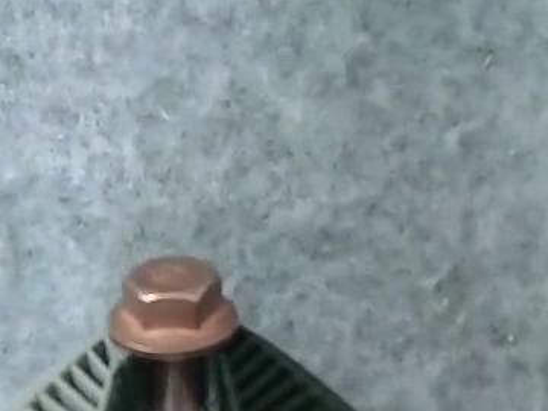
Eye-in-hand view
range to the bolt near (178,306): 10.4 cm
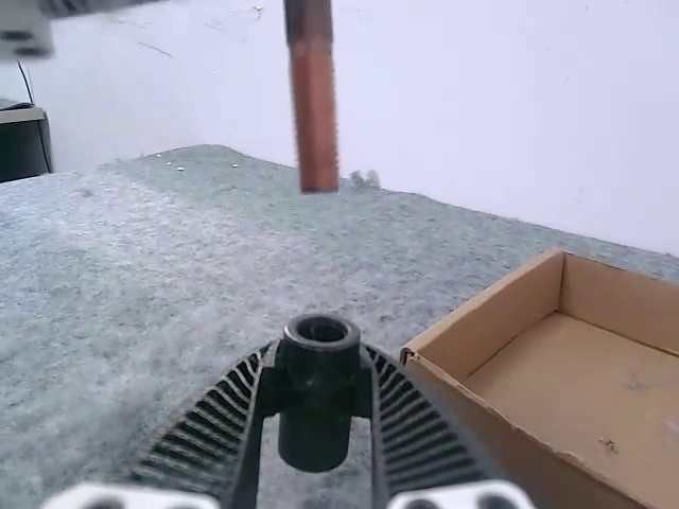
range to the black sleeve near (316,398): 11.2 cm
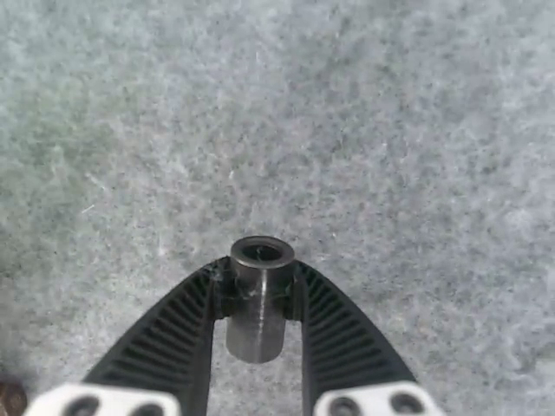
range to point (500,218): 13.7 cm
